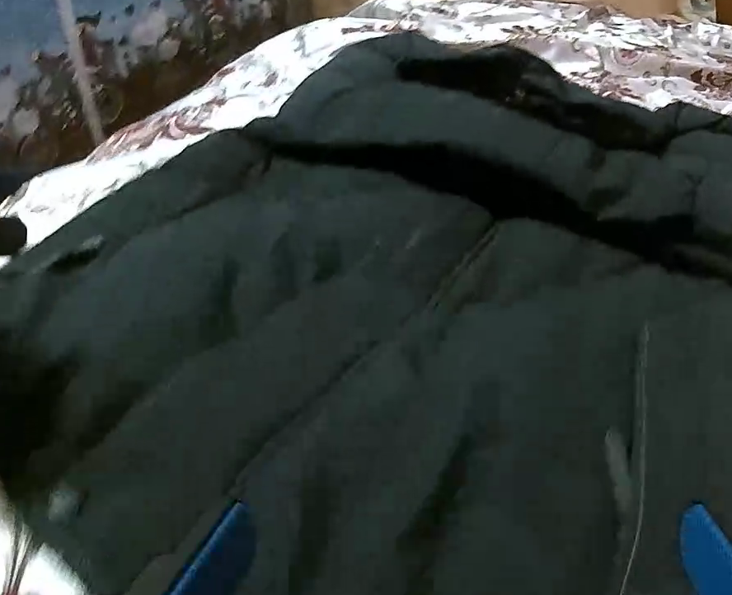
Next, the distance between the spot at pixel [631, 151] and the spot at pixel [683, 477]. (in inches) Just the number.
Answer:
11.4
am i right that the spot at pixel [274, 461] is further from camera than the spot at pixel [405, 384]
True or false?
Answer:
false
Which has the larger distance to the camera, the spot at pixel [631, 151] or the spot at pixel [417, 434]?
Answer:
spot at pixel [631, 151]
What depth would a depth sensor at the camera report for the spot at pixel [161, 369]? (in inches) Just the number.
Answer:
9.2
At what distance from the camera does the spot at pixel [669, 482] appear? (in inches) Just the number.
Answer:
6.5
What's the depth to the spot at pixel [683, 477]? (in inches) Just the number.
Answer:
6.6
Distance between the spot at pixel [405, 384] and the spot at pixel [669, 482] please
(in inches) Just the number.
Answer:
5.0
